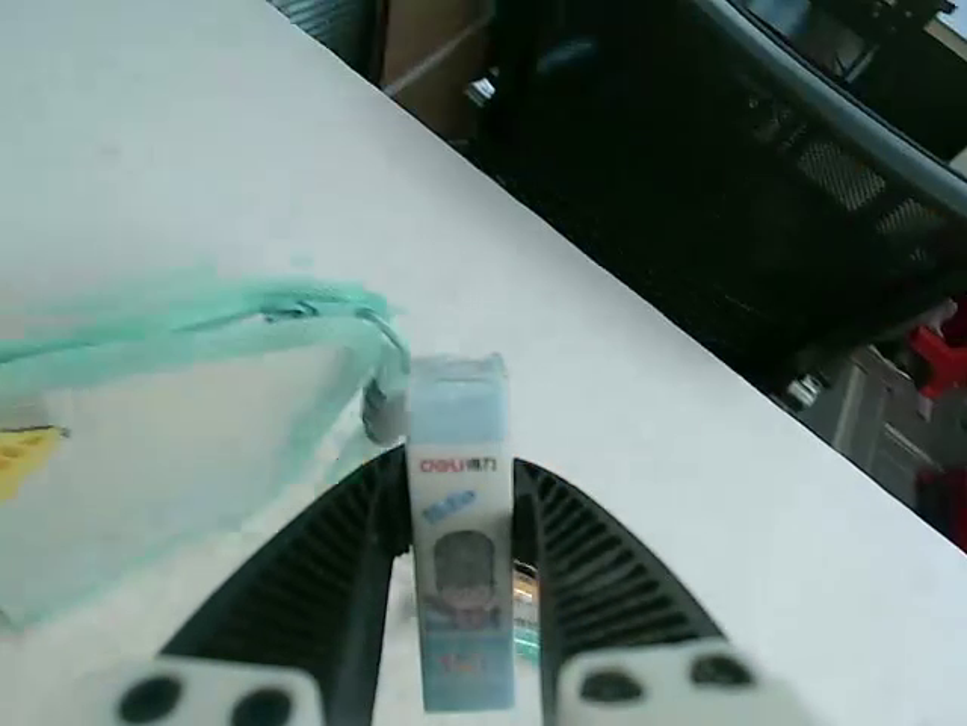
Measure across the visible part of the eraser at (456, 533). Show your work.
Physical span ≈ 1.8 cm
Endpoints: (413, 536), (511, 530)
Apparent span = √((511 − 413)² + (536 − 530)²) = 98 px
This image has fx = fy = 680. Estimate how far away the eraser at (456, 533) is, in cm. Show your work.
Depth = focal length × physical span / apparent span = 680 × 1.8 / 98 = 12.5 cm
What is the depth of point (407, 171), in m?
0.508
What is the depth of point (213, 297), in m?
0.402
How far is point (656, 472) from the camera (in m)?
0.455
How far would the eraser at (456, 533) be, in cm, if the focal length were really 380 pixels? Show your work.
Depth = focal length × physical span / apparent span = 380 × 1.8 / 98 = 7.0 cm
